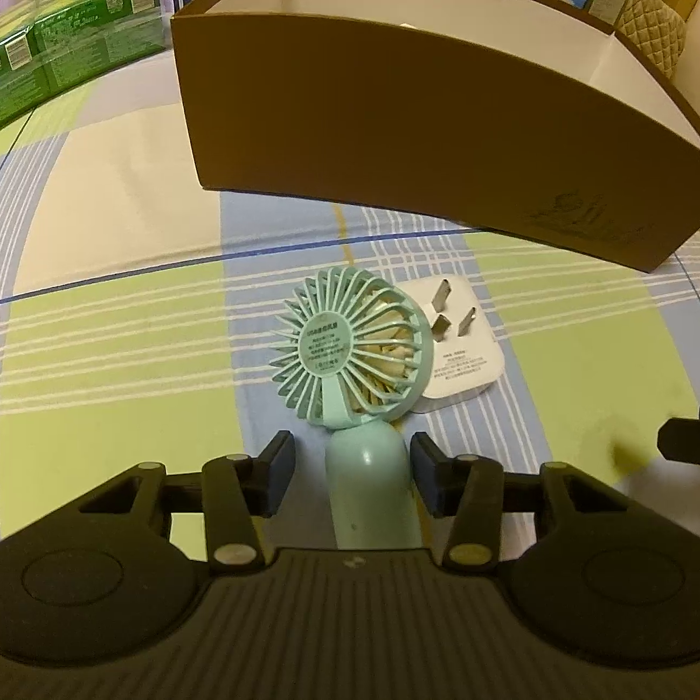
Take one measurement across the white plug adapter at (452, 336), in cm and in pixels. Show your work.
Real size: about 5.7 cm
Endpoints: (445, 275), (460, 400)
Size in the image = sqrt((460 - 445)^2 + (400 - 275)^2) = 126 px
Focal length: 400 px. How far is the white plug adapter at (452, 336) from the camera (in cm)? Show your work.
Distance = focal length * real size / size in the image = 400 * 5.7 / 126 = 18.1 cm
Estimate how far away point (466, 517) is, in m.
0.074
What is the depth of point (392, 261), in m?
0.224
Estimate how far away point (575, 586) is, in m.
0.048
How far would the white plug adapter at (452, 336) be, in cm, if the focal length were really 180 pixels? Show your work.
Distance = focal length * real size / size in the image = 180 * 5.7 / 126 = 8.1 cm
